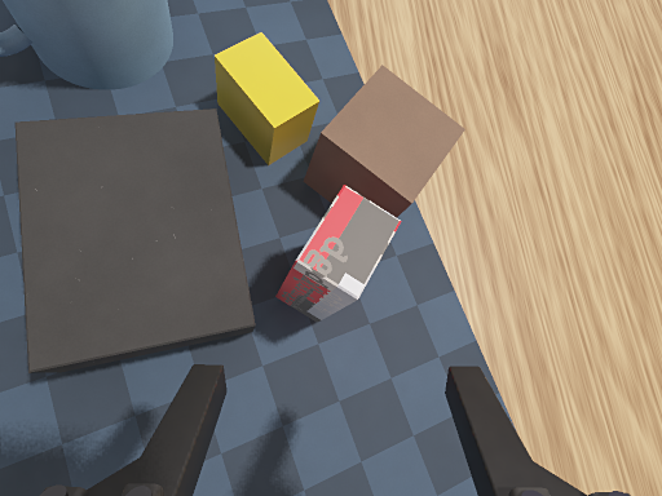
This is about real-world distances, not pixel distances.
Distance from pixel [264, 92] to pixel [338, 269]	4 inches
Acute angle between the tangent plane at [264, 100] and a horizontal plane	0°
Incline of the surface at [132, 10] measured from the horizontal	90°
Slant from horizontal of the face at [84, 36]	90°
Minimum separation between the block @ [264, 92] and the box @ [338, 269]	2 inches
